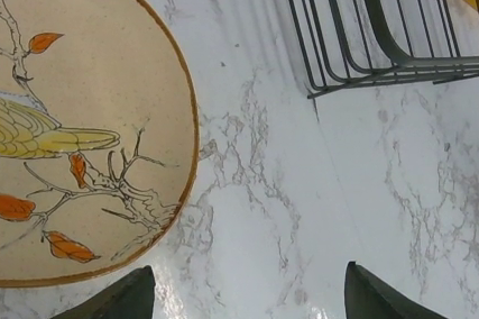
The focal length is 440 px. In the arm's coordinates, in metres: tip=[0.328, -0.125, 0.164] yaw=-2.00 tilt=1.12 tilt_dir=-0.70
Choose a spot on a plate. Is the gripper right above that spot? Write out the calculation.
Plate: at (42, 152)
Going straight down, the gripper lands at: (135, 286)
Gap right in the image ≈ -0.061 m
Gap up in the image ≈ 0.076 m
Image right, in the arm's axes = (cos(yaw), sin(yaw)) = (cos(-2.00), sin(-2.00)) = (-0.416, -0.909)
Image up, in the arm's axes = (-sin(yaw), cos(yaw)) = (0.909, -0.416)
Move = gap right × image right + gap up × image up = -0.061 × (-0.416, -0.909) + 0.076 × (0.909, -0.416) = (0.094, 0.024) m
Target = tip + move = (0.328, -0.125) + (0.094, 0.024) = (0.422, -0.101) m
Length of the move = √(0.094² + 0.024²) = 0.097 m
Lined up (within 0.02 m)? 0.097 ≥ 0.02, so no
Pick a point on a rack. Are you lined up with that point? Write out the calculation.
Rack: at (378, 20)
Going straight down, the gripper lands at: (135, 286)
Gap right in the image ≈ 0.111 m
Gap up in the image ≈ 0.155 m
Image right, in the arm's axes = (cos(yaw), sin(yaw)) = (cos(-2.00), sin(-2.00)) = (-0.416, -0.909)
Image up, in the arm's axes = (-sin(yaw), cos(yaw)) = (0.909, -0.416)
Move = gap right × image right + gap up × image up = 0.111 × (-0.416, -0.909) + 0.155 × (0.909, -0.416) = (0.095, -0.165) m
Target = tip + move = (0.328, -0.125) + (0.095, -0.165) = (0.423, -0.290) m
Length of the move = √(0.095² + (-0.165)²) = 0.190 m
Lined up (within 0.02 m)? 0.190 ≥ 0.02, so no
